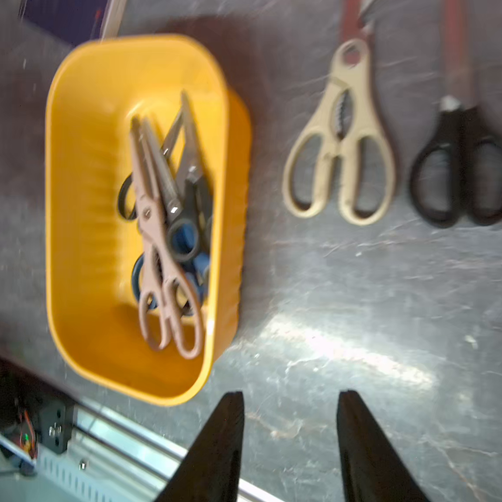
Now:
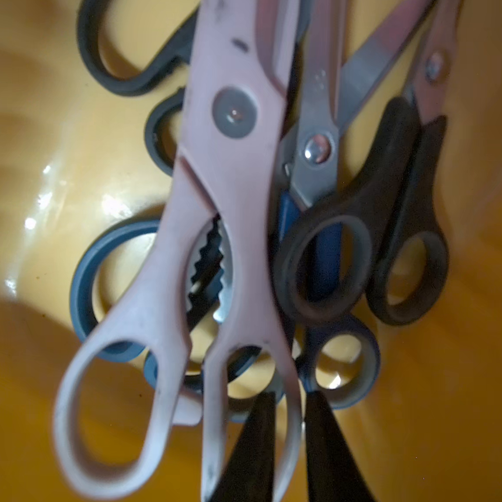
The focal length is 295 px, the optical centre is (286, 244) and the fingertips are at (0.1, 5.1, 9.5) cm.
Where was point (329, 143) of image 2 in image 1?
[176, 202]
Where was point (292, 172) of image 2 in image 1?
[169, 216]
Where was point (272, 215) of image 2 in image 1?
[169, 231]
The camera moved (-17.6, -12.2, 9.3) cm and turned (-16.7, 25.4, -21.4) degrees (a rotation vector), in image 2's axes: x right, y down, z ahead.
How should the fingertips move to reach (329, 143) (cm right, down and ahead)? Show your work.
Match in image 1: (176, 202)
Lens distortion: small
With the camera's turn undone = (176, 202) rotated by (16.7, -25.4, 21.4) degrees = (13, -16)
Parallax in x = 13 - 329 = -316 px
Pixels from centre = 13 - 286 = -273 px
Depth = (focal length * move right - pixels from centre * move ahead) / parallax = (295 * (-17.6) - (-273) * 9.3) / (-316) = (-5192 - (-2538.9)) / (-316) = -2653.1 / (-316) = 8.4 cm
Right of the camera: about 1.2 cm
Down from the camera: about -2.7 cm
From the fingertips = (right, down, depth) - fingertips = (1.2, -2.7, 8.4) - (0.1, 5.1, 9.5) = (1.1, -7.8, -1.1) cm
If I closed now, would that point be between the fingertips? no
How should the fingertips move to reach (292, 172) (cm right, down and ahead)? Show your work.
Match in image 1: (169, 216)
Lens distortion: small
With the camera's turn undone = (169, 216) rotated by (16.7, -25.4, 21.4) degrees = (-6, -1)
Parallax in x = -6 - 292 = -298 px
Pixels from centre = -6 - 286 = -292 px
Depth = (focal length * move right - pixels from centre * move ahead) / parallax = (295 * (-17.6) - (-292) * 9.3) / (-298) = (-5192 - (-2715.6)) / (-298) = -2476.4 / (-298) = 8.3 cm
Right of the camera = (x - centre x) * depth / focal length = (292 - 286) * 8.3 / 295 = 0.2 cm
Down from the camera = (y - centre y) * depth / focal length = (172 - 244) * 8.3 / 295 = -2.0 cm
From the fingertips = (right, down, depth) - fingertips = (0.2, -2.0, 8.3) - (0.1, 5.1, 9.5) = (0.1, -7.1, -1.2) cm
If I closed now, would that point be between the fingertips? no
